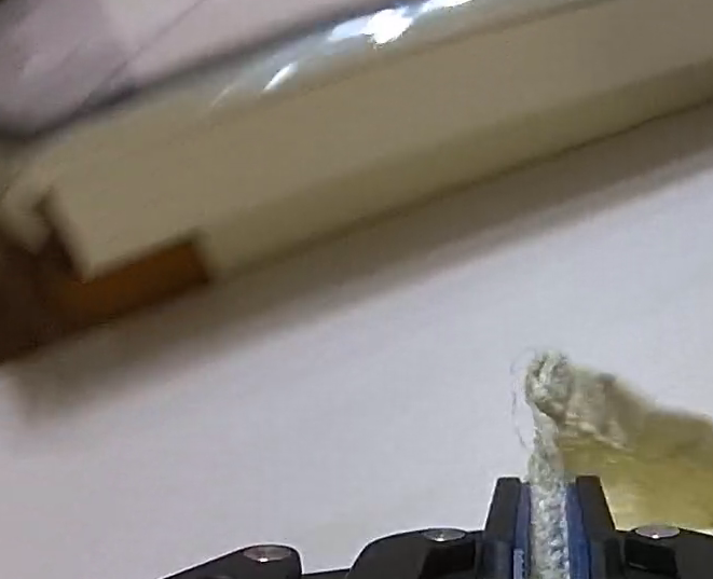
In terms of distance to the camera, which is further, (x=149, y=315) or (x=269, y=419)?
(x=149, y=315)

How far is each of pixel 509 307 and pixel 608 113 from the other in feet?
0.392

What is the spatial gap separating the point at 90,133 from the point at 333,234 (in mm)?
112

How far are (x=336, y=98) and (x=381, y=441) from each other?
132mm

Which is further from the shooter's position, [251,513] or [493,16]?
[493,16]

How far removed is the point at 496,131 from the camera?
0.327 m

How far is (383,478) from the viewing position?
0.227 metres

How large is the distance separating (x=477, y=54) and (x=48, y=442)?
22.0 centimetres

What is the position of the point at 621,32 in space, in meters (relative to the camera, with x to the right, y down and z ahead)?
(0.105, -0.106, 0.307)

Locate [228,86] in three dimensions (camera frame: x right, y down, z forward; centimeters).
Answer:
(-4.9, -7.3, 28.7)

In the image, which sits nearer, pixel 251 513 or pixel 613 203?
pixel 251 513

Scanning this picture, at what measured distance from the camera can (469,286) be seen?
287 millimetres

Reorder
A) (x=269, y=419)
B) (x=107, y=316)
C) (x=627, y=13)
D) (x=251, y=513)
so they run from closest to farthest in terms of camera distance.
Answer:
(x=251, y=513) → (x=269, y=419) → (x=627, y=13) → (x=107, y=316)

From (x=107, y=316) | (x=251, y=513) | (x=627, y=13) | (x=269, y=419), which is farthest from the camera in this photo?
(x=107, y=316)

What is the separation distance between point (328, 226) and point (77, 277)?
10.9 centimetres

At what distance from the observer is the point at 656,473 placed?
156mm

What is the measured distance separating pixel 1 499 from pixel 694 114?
1.087 feet

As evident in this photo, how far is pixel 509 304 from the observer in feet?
0.890

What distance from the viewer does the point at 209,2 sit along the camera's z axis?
13.78 inches

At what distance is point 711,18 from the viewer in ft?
1.016

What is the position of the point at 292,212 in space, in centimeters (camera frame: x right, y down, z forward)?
(-2.7, -3.1, 33.1)

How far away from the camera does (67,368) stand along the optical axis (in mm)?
324

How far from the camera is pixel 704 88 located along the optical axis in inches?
13.27
